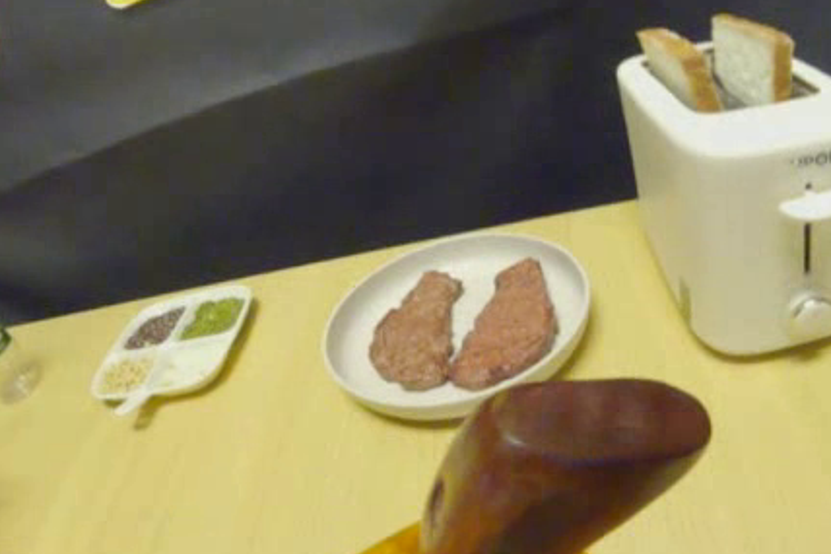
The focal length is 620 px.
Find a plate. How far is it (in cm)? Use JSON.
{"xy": [470, 255], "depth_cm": 52.7}
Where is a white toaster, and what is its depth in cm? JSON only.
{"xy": [754, 172], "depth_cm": 28.1}
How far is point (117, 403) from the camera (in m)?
0.504
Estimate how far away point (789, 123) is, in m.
0.280
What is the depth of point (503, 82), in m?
0.641
